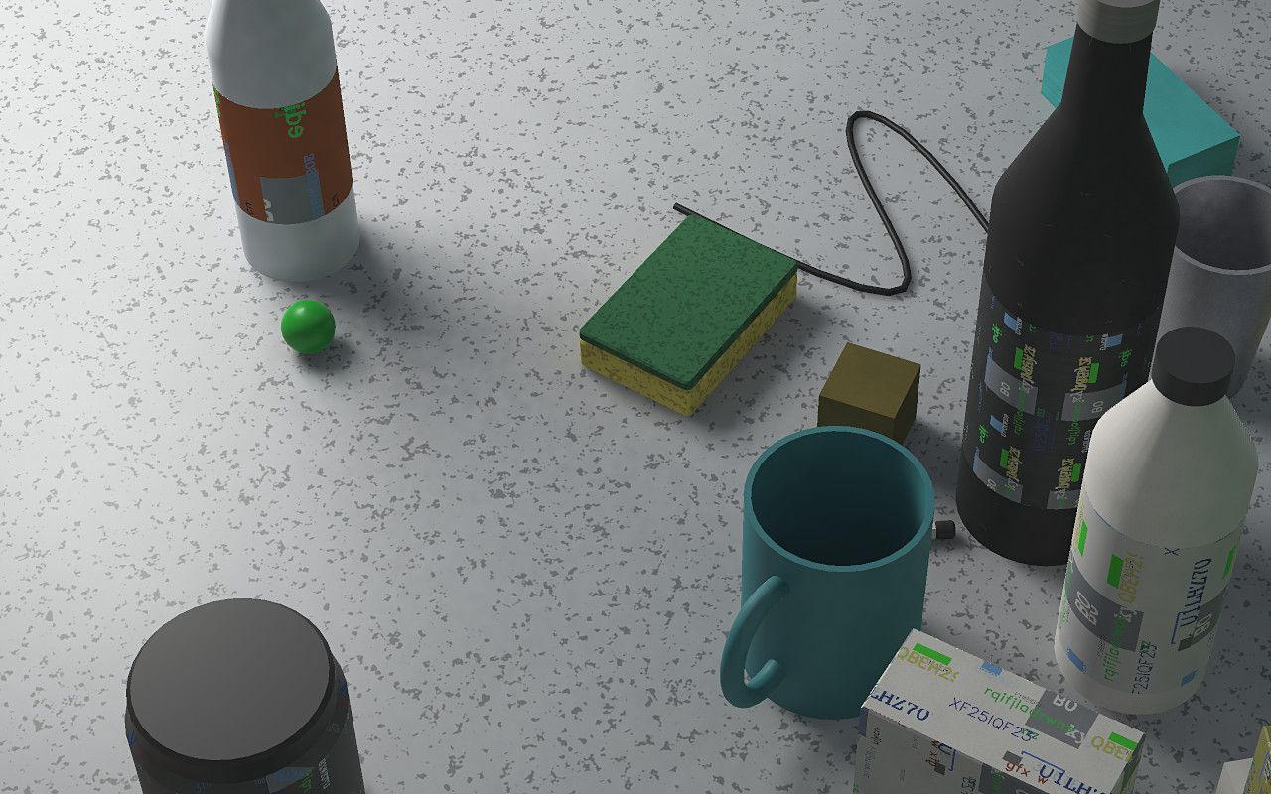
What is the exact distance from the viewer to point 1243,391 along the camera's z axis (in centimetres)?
119.0

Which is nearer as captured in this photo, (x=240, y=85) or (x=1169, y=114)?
(x=240, y=85)

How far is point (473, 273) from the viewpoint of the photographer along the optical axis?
49.33 inches

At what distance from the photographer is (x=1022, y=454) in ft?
3.51

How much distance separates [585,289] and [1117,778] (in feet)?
1.59

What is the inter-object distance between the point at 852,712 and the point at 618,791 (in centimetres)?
10.7

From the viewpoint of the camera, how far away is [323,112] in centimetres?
118.3

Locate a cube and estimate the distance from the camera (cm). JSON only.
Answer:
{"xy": [871, 393], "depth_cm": 114.3}

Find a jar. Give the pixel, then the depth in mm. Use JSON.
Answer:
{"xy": [240, 706], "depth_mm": 953}

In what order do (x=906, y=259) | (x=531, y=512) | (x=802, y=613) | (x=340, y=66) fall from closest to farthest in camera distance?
(x=802, y=613) < (x=531, y=512) < (x=906, y=259) < (x=340, y=66)

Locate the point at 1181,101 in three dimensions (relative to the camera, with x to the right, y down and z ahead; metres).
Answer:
(0.283, -0.153, 1.284)

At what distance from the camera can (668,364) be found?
117.4 centimetres

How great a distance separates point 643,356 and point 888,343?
4.96 inches

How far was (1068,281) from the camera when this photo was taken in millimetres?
988

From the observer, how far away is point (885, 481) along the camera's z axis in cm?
105.3

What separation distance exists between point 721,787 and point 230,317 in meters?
0.37

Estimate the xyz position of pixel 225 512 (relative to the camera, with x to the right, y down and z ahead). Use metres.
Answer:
(-0.190, 0.054, 1.149)

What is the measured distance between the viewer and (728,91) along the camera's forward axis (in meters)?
1.34

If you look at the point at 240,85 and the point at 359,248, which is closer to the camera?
the point at 240,85
